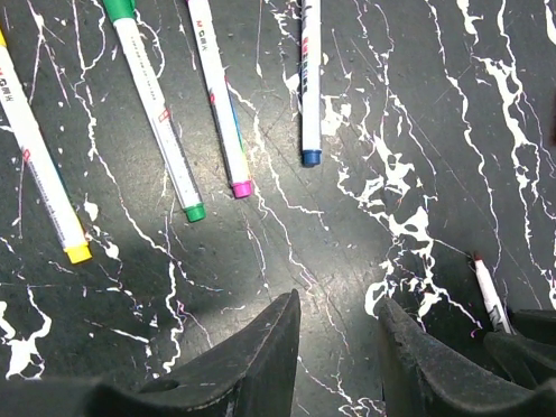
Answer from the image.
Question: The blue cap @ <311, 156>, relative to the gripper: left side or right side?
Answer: Left.

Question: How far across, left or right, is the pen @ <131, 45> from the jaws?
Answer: Left by 98 mm.

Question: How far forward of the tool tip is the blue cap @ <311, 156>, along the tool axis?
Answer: About 113 mm.

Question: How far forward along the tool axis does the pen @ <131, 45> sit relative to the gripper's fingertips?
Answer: About 123 mm.

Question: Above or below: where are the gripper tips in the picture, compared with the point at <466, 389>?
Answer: Above.

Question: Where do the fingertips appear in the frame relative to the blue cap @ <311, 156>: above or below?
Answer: Below.

